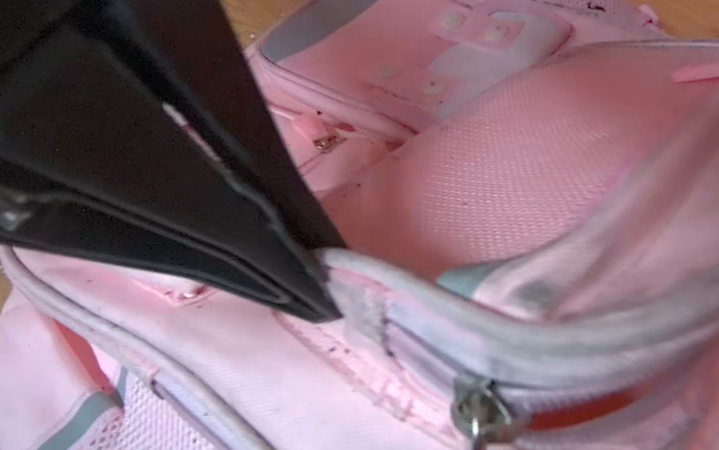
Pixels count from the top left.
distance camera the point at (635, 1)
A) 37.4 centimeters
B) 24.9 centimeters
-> A
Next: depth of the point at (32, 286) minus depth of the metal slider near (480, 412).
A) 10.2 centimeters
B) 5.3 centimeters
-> A
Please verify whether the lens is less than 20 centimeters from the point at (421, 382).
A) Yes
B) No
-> A
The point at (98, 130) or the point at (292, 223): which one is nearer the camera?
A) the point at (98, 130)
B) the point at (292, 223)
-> A
